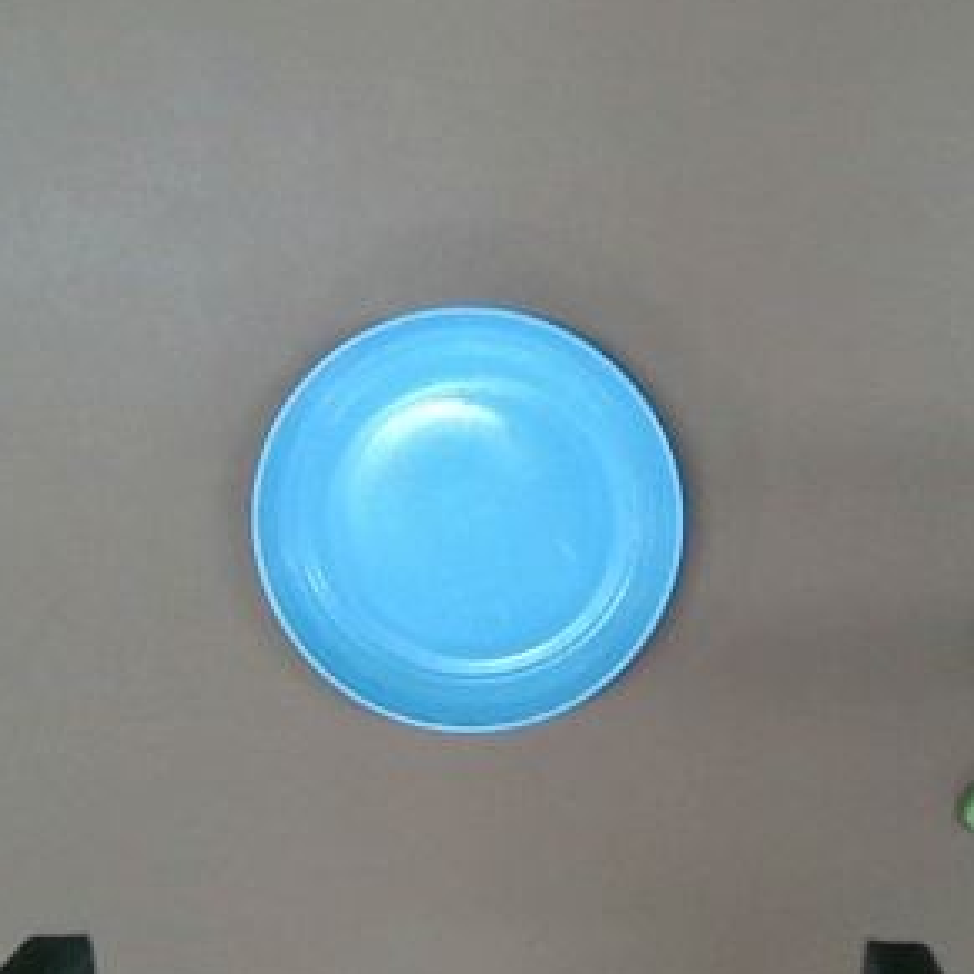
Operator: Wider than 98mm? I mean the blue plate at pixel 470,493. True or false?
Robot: True
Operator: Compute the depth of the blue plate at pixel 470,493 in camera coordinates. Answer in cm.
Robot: 62.0
